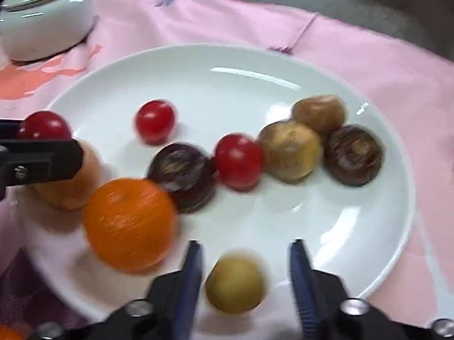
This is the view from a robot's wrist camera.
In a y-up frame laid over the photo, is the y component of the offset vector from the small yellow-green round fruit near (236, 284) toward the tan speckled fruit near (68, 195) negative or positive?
positive
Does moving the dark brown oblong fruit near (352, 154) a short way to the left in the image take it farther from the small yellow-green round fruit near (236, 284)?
no
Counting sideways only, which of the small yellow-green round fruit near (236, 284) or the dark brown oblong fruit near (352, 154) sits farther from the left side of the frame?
the dark brown oblong fruit
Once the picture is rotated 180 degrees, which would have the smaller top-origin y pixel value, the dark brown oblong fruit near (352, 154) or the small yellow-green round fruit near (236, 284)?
the small yellow-green round fruit
